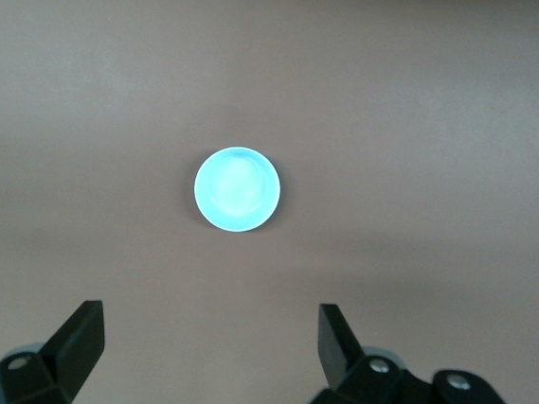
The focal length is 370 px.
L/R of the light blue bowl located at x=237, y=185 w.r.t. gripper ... right
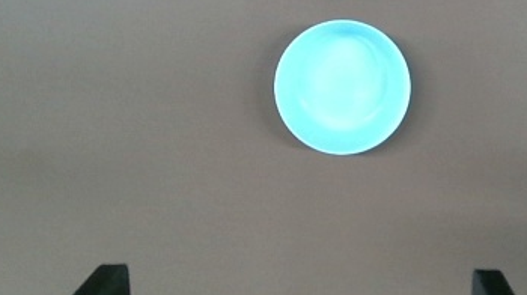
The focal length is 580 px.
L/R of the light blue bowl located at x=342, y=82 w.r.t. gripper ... right
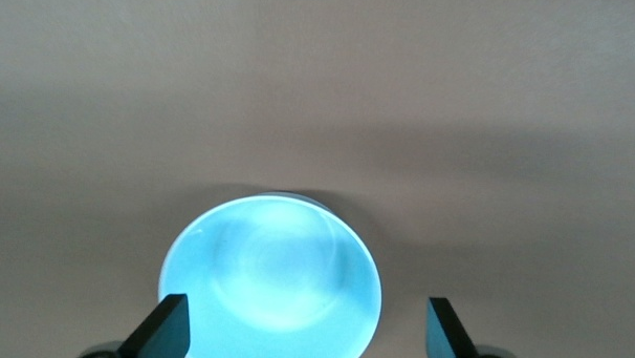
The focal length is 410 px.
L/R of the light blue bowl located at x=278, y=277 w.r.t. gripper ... left
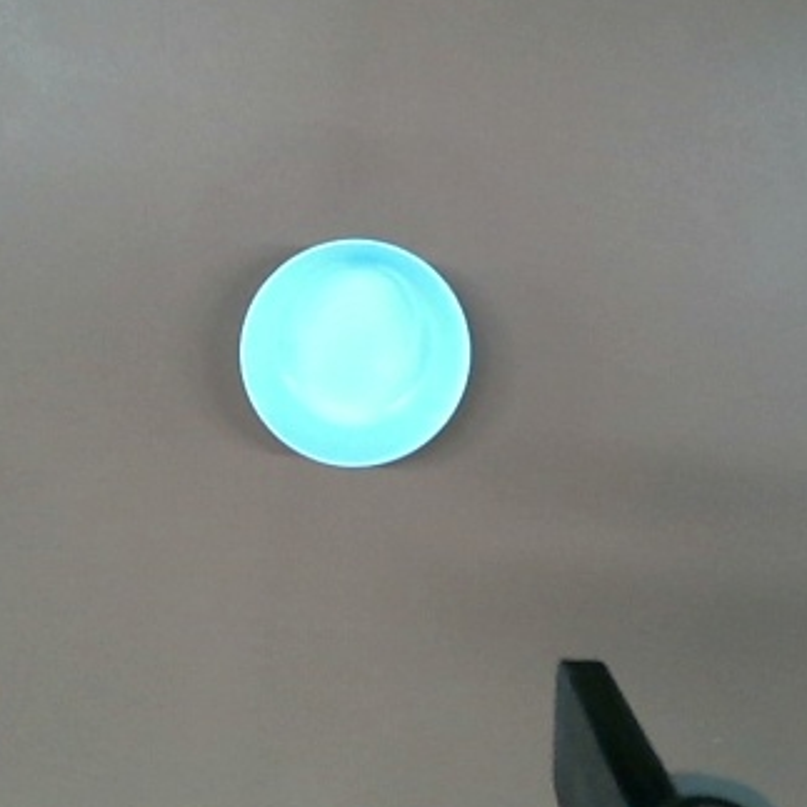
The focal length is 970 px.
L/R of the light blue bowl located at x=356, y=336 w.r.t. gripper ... right
